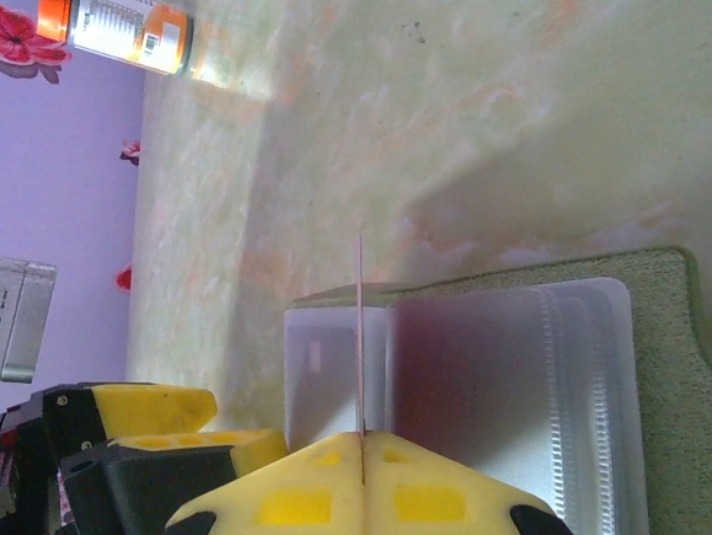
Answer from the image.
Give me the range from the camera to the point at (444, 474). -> Roughly 0.073 m.
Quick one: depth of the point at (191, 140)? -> I'd say 0.379 m.
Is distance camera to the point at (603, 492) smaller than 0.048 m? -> No.
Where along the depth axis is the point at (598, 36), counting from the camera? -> Approximately 0.102 m.
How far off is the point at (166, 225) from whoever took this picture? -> I'd estimate 0.426 m.
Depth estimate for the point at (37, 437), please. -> The point at (37, 437) sits about 0.184 m away.
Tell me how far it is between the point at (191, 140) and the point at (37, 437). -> Looks like 0.257 m.
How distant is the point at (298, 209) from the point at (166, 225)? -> ~0.258 m
